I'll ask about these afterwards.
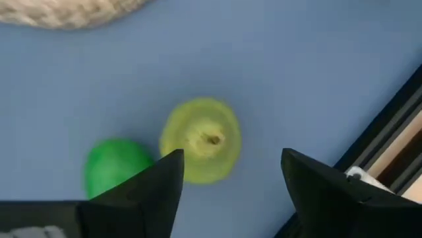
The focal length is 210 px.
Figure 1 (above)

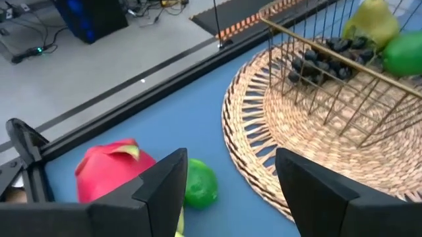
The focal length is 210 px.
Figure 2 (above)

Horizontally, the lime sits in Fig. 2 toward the right.
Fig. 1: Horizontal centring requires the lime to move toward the right.
